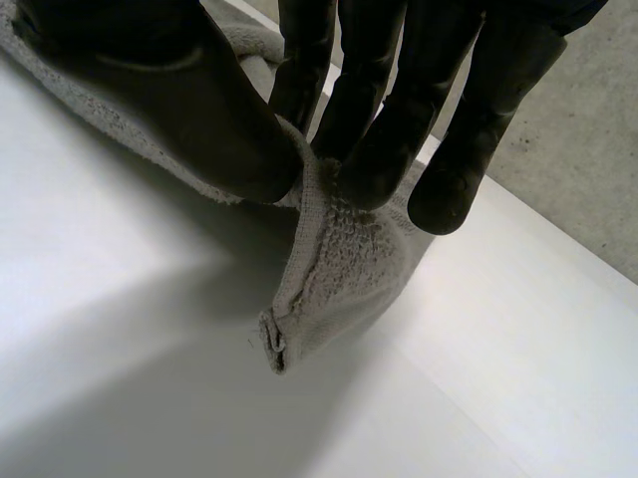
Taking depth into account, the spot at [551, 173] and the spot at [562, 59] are 16.5 cm apart.
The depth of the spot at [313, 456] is 14.9 cm.
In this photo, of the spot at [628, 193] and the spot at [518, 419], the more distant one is the spot at [628, 193].
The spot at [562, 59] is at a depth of 56.4 cm.
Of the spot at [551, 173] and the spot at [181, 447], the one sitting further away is the spot at [551, 173].
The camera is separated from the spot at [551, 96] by 58.1 cm.
